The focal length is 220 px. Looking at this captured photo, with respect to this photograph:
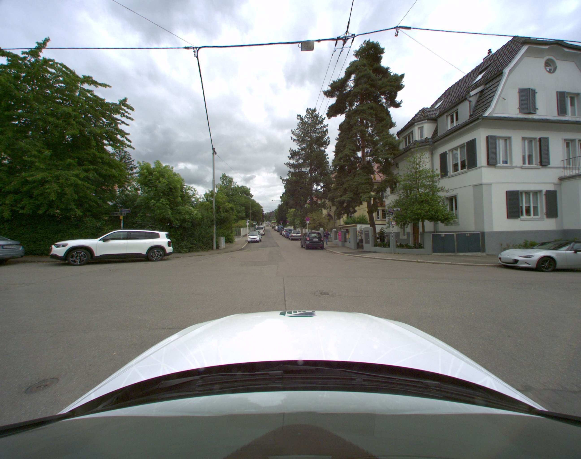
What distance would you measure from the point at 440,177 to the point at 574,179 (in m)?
6.87

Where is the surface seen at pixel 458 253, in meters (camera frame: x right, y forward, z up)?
(10.04, 13.30, -1.54)

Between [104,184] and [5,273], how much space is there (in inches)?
364

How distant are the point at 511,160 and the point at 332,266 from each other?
13.8 m

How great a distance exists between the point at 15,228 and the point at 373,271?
59.4ft

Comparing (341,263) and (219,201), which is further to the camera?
(219,201)

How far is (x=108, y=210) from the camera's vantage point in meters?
13.5

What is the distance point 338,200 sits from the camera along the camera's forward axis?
57.1 ft

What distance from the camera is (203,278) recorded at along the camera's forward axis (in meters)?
7.20

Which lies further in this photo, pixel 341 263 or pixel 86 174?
pixel 86 174

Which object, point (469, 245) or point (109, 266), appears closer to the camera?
point (109, 266)

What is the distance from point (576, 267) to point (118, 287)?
1608 cm

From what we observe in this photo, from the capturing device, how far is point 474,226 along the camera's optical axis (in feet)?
45.6

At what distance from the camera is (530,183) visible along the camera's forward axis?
13643mm

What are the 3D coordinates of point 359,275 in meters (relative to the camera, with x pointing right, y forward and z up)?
(2.27, 7.58, -1.63)

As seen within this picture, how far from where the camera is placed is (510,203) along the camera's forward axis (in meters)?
13.4

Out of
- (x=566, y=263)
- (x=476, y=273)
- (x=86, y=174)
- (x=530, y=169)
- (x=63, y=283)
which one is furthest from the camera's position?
(x=530, y=169)

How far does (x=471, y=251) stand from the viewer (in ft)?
43.2

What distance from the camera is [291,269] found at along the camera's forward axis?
8929 millimetres

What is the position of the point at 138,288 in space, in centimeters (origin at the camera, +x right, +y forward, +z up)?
(-424, 589, -162)

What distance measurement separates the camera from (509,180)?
13444mm

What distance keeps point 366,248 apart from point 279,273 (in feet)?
33.6

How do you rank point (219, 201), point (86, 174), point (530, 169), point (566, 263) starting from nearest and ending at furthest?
1. point (566, 263)
2. point (86, 174)
3. point (530, 169)
4. point (219, 201)
